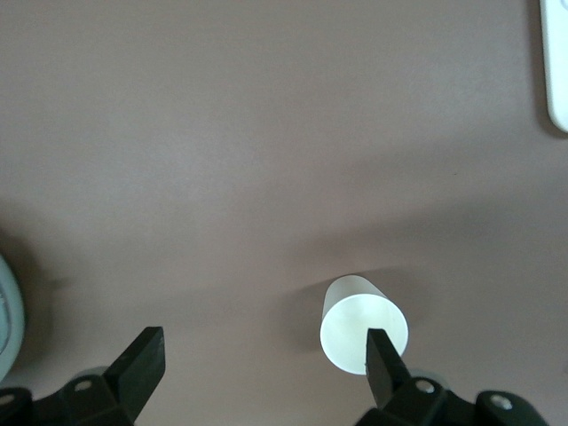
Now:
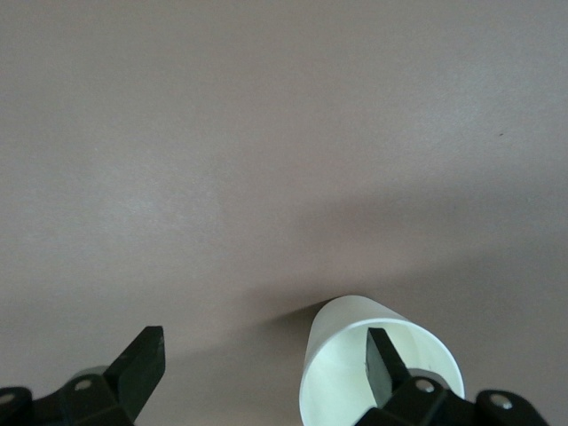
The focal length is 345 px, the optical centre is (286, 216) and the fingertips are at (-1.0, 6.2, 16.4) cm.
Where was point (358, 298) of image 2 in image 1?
[356, 278]
